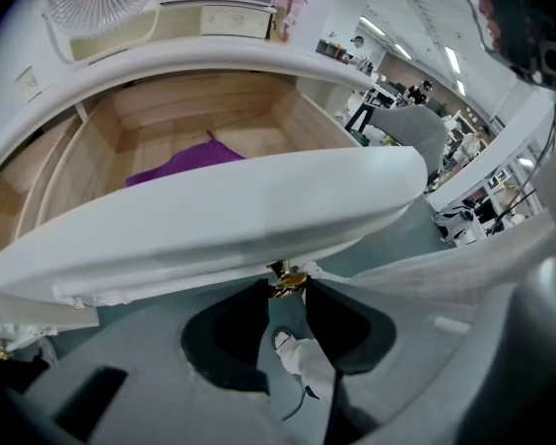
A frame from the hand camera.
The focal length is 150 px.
**is point x=393, y=233 closer than 20 inches to the camera
True or false?**
false

**How much distance lies between point x=204, y=98 and point x=393, y=233, point to point?**
The real-world distance between point x=204, y=98 and point x=393, y=233 is approximately 58.2 inches.

**Tell me the distance from the viewpoint to point x=207, y=135.**
Relative to the camera, point x=207, y=135 sits at a depth of 8.2 inches.

**What distance is point x=345, y=92 from the camera at?**
The distance from the camera to point x=345, y=92 is 8.4 inches.

**Tell me the distance from the viewpoint to point x=177, y=139.**
The distance from the camera to point x=177, y=139 is 7.7 inches.

**Compute the depth of point x=311, y=147 in camera coordinates.**
Measured from the camera, point x=311, y=147 is 8.0 inches away.

**is the camera less than 4 inches away from point x=204, y=98
True or false?**
false

**How far from point x=345, y=92 is point x=177, y=139?**
The direct distance between point x=177, y=139 and point x=345, y=92 works out to 12.7 inches.

